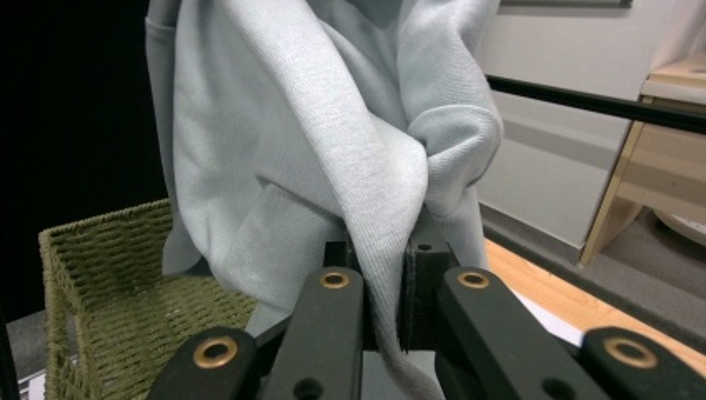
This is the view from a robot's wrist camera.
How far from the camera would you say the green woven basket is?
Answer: The green woven basket sits about 0.413 m away.
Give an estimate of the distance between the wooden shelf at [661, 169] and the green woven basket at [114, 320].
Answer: Roughly 1.502 m.
